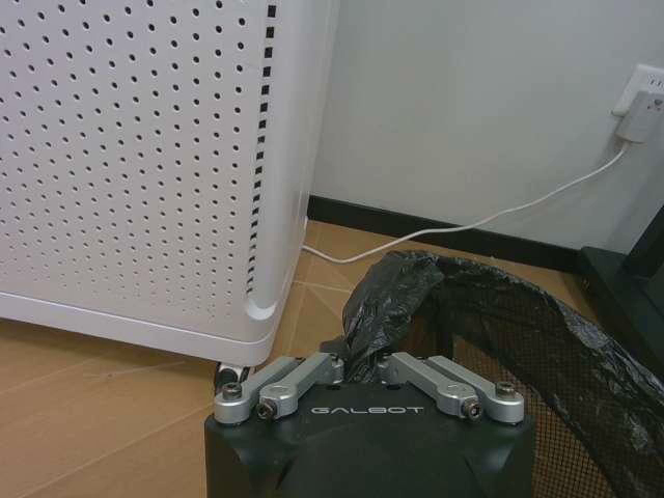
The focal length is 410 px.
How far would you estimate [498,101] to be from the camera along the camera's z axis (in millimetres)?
768

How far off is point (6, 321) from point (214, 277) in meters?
0.36

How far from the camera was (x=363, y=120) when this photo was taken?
81.7cm

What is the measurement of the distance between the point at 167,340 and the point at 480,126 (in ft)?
2.22

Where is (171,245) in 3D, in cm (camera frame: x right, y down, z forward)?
(-16.3, -0.9, 41.1)

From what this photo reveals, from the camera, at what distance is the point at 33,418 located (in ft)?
1.50

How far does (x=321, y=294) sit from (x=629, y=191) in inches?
26.36

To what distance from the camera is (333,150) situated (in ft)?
2.81

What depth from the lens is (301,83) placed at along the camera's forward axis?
1.133 feet

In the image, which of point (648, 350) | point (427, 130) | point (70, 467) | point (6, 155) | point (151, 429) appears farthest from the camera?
point (427, 130)

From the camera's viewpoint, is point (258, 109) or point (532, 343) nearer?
point (532, 343)

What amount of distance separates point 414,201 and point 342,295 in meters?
0.30

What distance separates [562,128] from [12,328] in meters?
0.97

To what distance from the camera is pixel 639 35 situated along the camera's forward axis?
68.8 cm

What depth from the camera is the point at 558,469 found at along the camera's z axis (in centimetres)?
26.7

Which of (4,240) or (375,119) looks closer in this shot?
(4,240)

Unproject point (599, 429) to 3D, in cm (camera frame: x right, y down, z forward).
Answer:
(16.7, 10.9, 25.4)

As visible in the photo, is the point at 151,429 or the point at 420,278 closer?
the point at 420,278

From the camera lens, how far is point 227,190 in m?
0.37

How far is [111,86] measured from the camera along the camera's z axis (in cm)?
33.0

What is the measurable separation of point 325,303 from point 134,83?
46.7 centimetres

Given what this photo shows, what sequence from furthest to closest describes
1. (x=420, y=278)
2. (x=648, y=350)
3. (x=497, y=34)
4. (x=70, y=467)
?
(x=497, y=34), (x=648, y=350), (x=70, y=467), (x=420, y=278)

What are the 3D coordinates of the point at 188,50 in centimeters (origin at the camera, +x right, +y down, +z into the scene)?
(-11.1, -15.6, 30.9)
